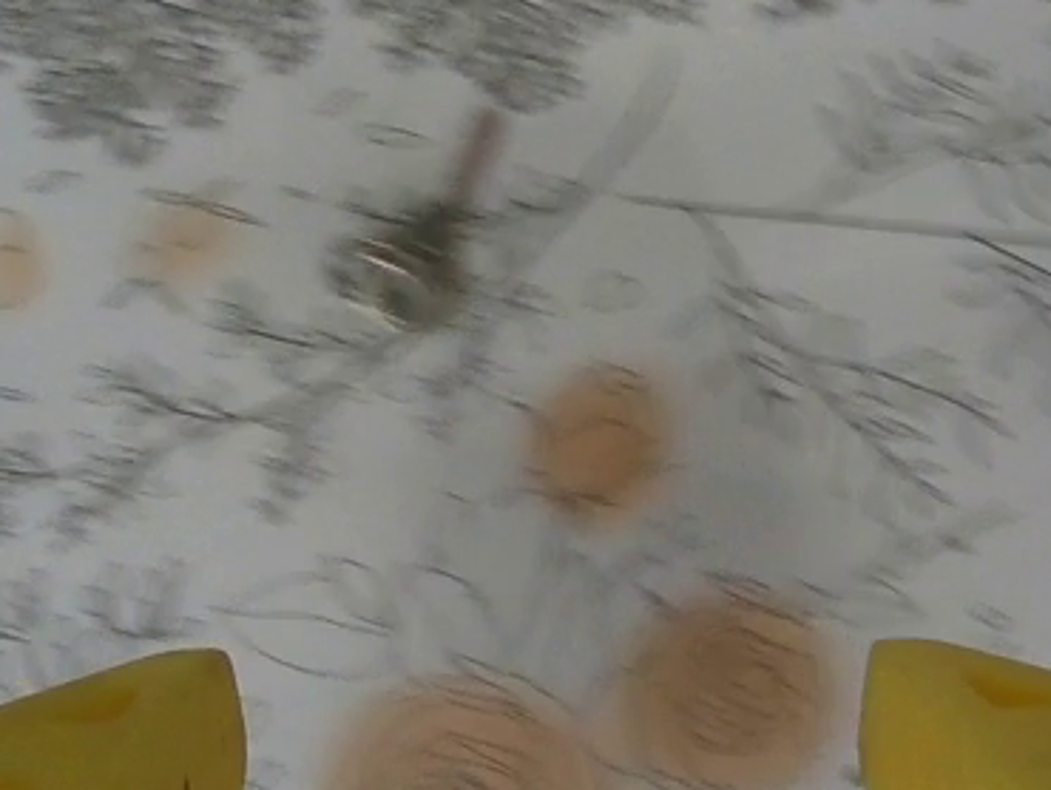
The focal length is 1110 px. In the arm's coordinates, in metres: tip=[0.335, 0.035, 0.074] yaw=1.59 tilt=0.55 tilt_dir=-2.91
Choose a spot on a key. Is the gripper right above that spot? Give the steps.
Key: pixel (424, 257)
Where the gripper would land: (604, 574)
Error right in the image ≈ -0.025 m
Error up in the image ≈ 0.044 m
Image right, in the arm's axes = (cos(yaw), sin(yaw)) = (cos(1.59), sin(1.59)) = (-0.019, 1.000)
Image up, in the arm's axes = (-sin(yaw), cos(yaw)) = (-1.000, -0.019)
Move = error right · image right + error up · image up = -0.025 · (-0.019, 1.000) + 0.044 · (-1.000, -0.019) = (-0.044, -0.026) m
New position = tip + move = (0.335, 0.035) + (-0.044, -0.026) = (0.291, 0.009) m
Distance to move = √((-0.044)² + (-0.026)²) = 0.051 m
Lined up (within 0.02 m)? 0.051 ≥ 0.02, so no
